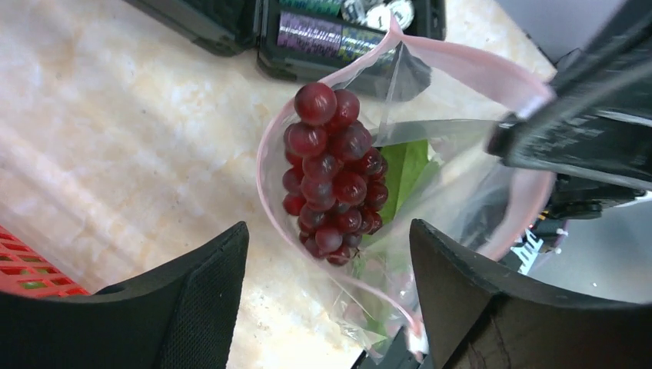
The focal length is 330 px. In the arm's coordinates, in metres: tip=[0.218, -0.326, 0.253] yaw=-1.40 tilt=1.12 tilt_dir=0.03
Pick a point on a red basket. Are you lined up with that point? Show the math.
Red basket: at (30, 277)
Where the gripper would land if lowered straight down: (269, 248)
Offset right in the image ≈ -0.177 m
Offset up in the image ≈ -0.027 m
Image right, in the arm's axes = (cos(yaw), sin(yaw)) = (cos(-1.40), sin(-1.40)) = (0.170, -0.985)
Image up, in the arm's axes = (-sin(yaw), cos(yaw)) = (0.985, 0.170)
Move = offset right · image right + offset up · image up = -0.177 · (0.170, -0.985) + (-0.027) · (0.985, 0.170) = (-0.057, 0.170) m
Target = tip + move = (0.218, -0.326) + (-0.057, 0.170) = (0.161, -0.156) m
Distance to move = √((-0.057)² + 0.170²) = 0.179 m
Lined up (within 0.02 m)? 0.179 ≥ 0.02, so no
